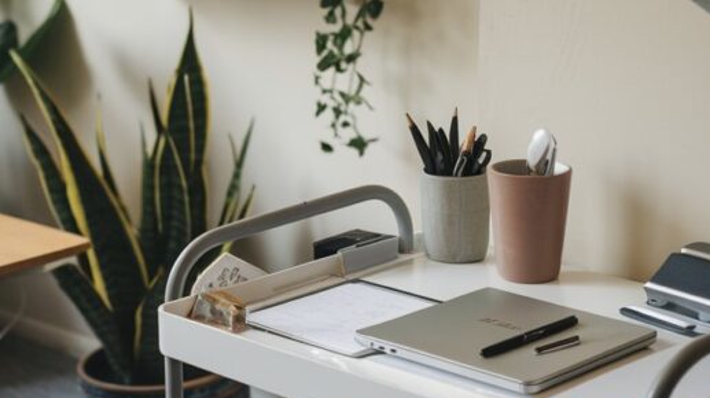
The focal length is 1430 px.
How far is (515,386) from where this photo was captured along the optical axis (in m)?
1.67

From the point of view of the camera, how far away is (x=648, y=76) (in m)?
2.12

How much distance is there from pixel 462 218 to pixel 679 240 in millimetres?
317

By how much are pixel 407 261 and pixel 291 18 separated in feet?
3.15

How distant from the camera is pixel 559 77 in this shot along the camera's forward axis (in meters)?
2.21

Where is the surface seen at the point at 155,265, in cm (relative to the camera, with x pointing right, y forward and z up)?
(-43, 308, -15)

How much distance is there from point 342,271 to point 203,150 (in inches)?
37.7

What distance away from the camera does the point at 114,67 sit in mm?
3424

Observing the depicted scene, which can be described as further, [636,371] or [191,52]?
[191,52]

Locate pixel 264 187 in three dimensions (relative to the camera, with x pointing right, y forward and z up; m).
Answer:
(-0.20, 3.19, 0.03)

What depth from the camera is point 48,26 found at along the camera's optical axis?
11.3 feet

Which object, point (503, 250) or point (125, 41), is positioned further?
point (125, 41)

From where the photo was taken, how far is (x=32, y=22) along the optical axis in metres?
3.59

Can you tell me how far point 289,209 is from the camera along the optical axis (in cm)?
210

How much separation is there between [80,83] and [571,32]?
5.50 feet

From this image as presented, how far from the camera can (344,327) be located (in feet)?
6.23

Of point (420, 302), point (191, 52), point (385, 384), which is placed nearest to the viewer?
point (385, 384)

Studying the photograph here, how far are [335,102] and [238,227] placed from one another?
0.99 metres

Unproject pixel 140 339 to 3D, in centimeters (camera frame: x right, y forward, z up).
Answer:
(-45, 299, -30)

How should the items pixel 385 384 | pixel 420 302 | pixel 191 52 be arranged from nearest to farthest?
pixel 385 384, pixel 420 302, pixel 191 52

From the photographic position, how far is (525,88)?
2.25 m

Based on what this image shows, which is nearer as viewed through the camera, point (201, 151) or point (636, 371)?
point (636, 371)

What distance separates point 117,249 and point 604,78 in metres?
1.25
